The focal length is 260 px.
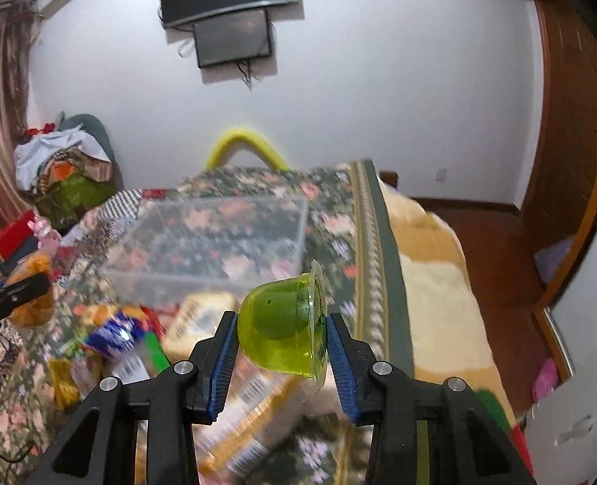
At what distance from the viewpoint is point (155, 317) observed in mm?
274

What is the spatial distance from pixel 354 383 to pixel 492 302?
133.4cm

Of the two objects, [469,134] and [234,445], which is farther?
[469,134]

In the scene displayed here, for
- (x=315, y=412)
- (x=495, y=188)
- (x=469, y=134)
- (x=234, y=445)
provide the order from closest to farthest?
1. (x=234, y=445)
2. (x=315, y=412)
3. (x=469, y=134)
4. (x=495, y=188)

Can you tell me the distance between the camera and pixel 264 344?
98mm

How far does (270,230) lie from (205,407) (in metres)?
0.335

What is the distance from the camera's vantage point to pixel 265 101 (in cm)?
123.0

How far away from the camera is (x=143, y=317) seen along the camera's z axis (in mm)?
239

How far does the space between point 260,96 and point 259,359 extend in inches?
55.43

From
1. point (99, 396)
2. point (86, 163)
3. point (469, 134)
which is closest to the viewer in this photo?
point (99, 396)

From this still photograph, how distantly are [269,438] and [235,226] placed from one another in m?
0.305

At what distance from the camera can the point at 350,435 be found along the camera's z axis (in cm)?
16.4

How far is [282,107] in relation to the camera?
1258 millimetres

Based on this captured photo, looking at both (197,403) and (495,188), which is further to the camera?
(495,188)

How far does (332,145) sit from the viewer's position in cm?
139.3

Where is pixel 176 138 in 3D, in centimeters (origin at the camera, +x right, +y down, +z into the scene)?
(-71.7, -63.7, 132.3)

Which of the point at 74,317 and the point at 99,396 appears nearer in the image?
the point at 99,396

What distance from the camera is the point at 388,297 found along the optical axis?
0.916ft

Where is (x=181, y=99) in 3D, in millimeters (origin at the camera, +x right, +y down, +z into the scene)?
(-646, -835, 1185)

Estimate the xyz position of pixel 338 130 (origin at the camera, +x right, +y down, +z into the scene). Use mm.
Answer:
(230, -632, 1336)

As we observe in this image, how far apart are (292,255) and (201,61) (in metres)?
1.253

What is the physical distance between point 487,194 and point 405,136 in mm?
876

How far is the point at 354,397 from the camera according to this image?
6.5 centimetres
